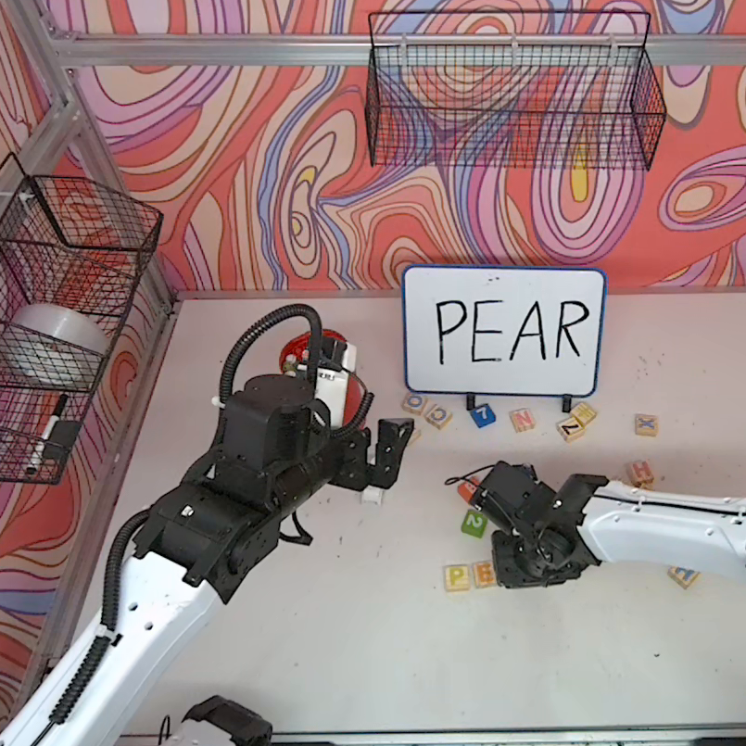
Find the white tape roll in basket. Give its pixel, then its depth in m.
(45, 344), 0.708 m
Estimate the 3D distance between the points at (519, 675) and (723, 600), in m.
0.288
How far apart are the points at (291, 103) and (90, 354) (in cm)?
47.6
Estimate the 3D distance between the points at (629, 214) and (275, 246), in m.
0.613
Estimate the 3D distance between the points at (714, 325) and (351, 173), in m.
0.670
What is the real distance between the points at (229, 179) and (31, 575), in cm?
63.1
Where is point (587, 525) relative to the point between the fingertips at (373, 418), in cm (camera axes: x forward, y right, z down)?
-12.1, 21.1, 8.8
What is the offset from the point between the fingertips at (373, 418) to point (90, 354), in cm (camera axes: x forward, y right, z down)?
-2.0, -30.0, -7.0
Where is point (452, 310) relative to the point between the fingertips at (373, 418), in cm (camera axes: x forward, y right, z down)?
26.4, 8.3, -13.6
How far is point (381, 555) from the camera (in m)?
0.919
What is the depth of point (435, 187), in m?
1.108
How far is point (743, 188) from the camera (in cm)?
111.7
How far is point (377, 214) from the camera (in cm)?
114.2
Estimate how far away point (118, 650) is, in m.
0.442
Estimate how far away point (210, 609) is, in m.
0.486
